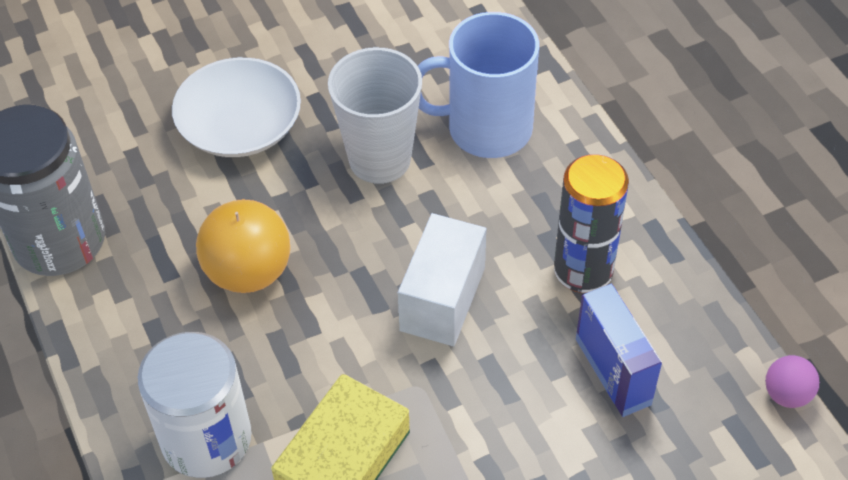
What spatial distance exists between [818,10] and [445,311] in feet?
5.931

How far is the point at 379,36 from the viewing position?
139.0 cm

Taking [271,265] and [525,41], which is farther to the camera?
[525,41]

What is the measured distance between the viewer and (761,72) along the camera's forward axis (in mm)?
2596

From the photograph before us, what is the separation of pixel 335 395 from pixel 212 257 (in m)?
0.165

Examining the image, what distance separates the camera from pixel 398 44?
4.538 ft

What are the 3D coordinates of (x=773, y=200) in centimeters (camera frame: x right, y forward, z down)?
(61.7, 241.5, -7.0)

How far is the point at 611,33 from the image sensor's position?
266.2 cm

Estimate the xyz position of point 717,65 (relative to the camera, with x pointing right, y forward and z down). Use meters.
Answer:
(0.559, 2.608, -0.333)

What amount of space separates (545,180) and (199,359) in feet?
1.309

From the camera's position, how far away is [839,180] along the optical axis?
2440 mm

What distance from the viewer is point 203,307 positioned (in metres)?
1.199

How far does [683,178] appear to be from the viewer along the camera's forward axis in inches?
96.36

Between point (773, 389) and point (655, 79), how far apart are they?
154.5 centimetres

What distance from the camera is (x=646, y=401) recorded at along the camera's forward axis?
1124 mm

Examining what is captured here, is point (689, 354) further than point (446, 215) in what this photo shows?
No

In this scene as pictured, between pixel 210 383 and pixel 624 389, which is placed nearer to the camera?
pixel 210 383
